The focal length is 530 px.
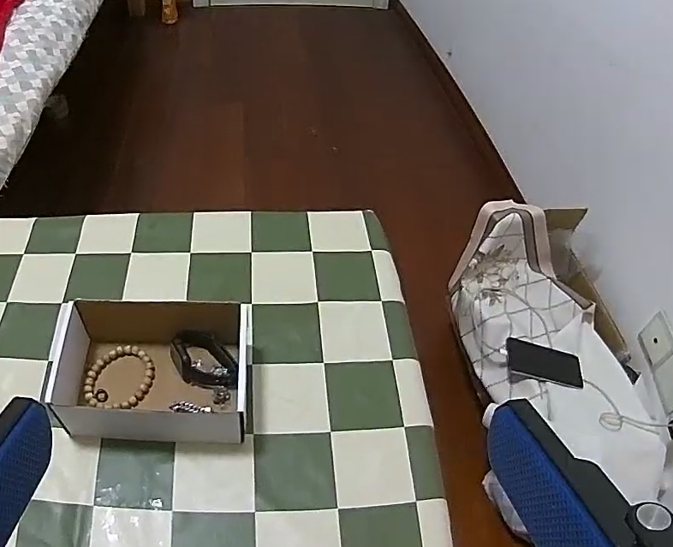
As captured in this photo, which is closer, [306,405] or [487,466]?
[306,405]

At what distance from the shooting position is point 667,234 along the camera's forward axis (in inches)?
32.91

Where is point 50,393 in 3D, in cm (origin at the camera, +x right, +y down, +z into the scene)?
(-25.6, 11.2, 42.0)

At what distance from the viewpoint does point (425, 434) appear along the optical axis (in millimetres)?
525

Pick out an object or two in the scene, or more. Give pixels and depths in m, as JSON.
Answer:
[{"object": "dark phone", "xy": [544, 362], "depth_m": 0.889}, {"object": "patterned white bag", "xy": [521, 296], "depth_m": 0.994}]

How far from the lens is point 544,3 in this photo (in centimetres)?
114.7

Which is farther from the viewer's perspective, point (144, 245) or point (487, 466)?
point (487, 466)

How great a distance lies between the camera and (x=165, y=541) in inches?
16.44

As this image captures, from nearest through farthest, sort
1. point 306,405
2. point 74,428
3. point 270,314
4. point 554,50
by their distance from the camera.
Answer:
point 74,428 → point 306,405 → point 270,314 → point 554,50

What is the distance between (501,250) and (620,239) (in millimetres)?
272

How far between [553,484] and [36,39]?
1.297 meters

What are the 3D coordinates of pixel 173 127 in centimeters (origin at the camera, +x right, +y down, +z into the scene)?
(-51.0, -46.4, 156.7)

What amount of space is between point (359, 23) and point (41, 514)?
2332 millimetres

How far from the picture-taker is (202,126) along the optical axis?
158.2 centimetres

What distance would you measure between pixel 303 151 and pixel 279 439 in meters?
1.169

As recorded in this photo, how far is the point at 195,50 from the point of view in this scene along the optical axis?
6.355 feet

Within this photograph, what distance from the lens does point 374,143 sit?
1.611 metres

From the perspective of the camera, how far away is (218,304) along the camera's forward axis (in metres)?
0.516
